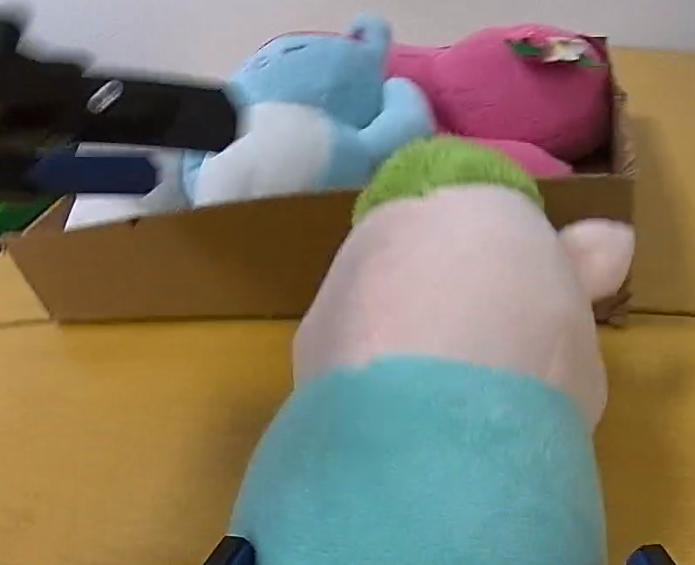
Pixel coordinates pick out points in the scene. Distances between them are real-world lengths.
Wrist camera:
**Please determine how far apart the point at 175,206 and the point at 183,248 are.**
Measured point to point, the point at 175,206 and the point at 183,248 are 11.0 cm apart.

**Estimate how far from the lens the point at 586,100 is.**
From the viewpoint of this photo, the point at 586,100 is 33.1 cm away.

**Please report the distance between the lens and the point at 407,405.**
Seen from the camera, the point at 407,405 lies at a depth of 11.0 cm.

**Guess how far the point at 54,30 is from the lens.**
The distance between the lens and the point at 54,30 is 113.8 cm.

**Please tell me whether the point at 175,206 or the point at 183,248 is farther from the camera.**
Comparing how far the point at 175,206 and the point at 183,248 are from the camera, the farther is the point at 175,206.

